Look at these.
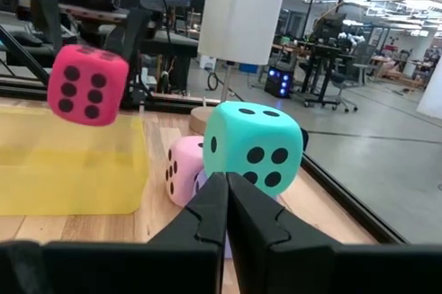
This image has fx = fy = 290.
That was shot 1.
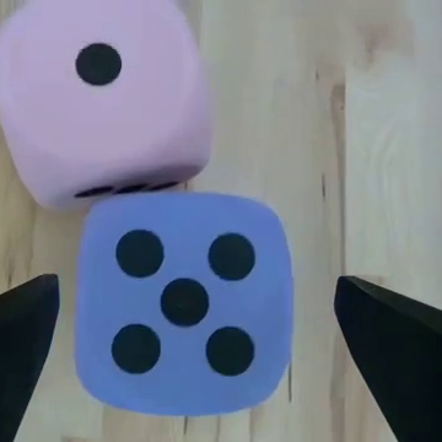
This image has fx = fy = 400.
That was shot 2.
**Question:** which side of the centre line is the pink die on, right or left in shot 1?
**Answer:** left

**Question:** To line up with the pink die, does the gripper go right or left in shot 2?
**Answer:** left

